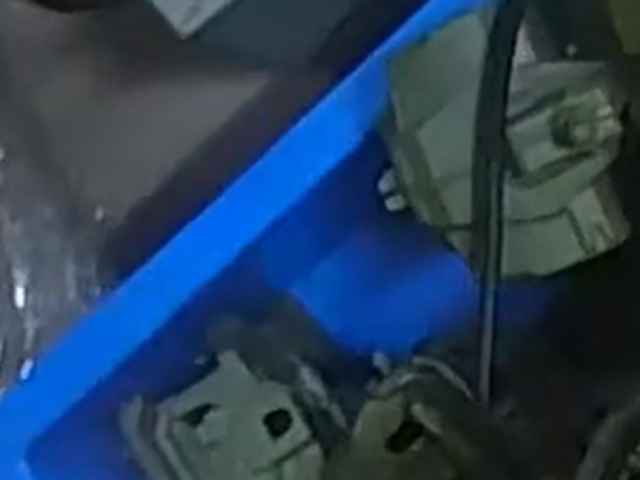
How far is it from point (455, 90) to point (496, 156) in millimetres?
23

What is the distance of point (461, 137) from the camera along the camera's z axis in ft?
1.459

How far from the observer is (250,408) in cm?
53.5

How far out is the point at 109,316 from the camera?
51.9 cm

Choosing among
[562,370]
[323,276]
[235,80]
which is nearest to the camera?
[562,370]

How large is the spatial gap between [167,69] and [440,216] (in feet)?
1.447

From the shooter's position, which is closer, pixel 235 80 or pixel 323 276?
pixel 323 276

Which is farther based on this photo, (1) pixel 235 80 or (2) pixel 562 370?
(1) pixel 235 80

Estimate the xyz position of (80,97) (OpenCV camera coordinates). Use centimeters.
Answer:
(-12.5, -7.5, 83.8)

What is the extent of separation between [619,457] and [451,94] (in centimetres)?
11.2

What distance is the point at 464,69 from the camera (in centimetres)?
44.1

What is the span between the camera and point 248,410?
1.753 feet

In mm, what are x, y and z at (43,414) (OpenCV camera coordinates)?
(-88, 56, 524)

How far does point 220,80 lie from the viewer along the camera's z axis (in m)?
0.886

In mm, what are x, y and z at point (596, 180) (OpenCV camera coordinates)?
(78, -17, 439)

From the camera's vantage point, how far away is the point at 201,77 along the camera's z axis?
880 mm

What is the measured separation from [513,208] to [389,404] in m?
0.087

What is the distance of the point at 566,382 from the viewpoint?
1.724 ft

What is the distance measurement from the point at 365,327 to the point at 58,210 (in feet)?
0.479

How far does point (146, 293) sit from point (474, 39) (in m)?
0.145

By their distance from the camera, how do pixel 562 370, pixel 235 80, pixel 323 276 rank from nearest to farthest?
1. pixel 562 370
2. pixel 323 276
3. pixel 235 80

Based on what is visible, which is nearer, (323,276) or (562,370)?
(562,370)

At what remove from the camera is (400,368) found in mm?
502
